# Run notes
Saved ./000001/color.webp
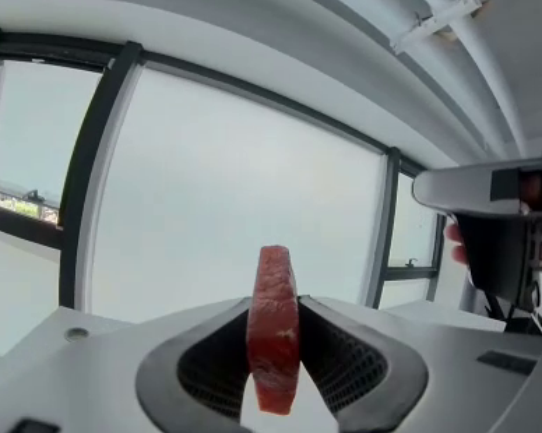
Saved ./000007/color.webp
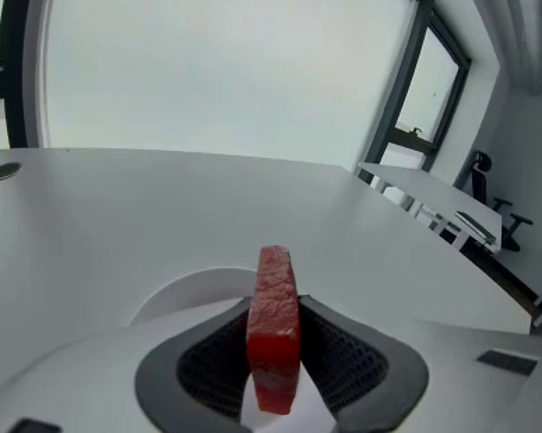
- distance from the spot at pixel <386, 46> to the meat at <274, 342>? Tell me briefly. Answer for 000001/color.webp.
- 105.3 centimetres
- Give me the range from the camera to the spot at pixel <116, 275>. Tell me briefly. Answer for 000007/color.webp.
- Roughly 18.1 centimetres from the viewpoint.
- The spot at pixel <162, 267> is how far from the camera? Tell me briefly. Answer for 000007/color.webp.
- Looks like 20.6 centimetres.
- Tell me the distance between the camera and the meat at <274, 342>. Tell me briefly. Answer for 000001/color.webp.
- I'd say 7.5 centimetres.
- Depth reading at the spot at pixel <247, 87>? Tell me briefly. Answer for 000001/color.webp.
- Maybe 80.4 centimetres.
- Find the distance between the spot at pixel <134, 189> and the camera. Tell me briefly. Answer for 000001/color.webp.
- The camera is 70.8 centimetres from the spot at pixel <134, 189>.
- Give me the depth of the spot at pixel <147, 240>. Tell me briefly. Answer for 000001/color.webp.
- I'd say 74.0 centimetres.
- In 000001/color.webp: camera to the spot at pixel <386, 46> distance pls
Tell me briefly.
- Roughly 64.2 centimetres.
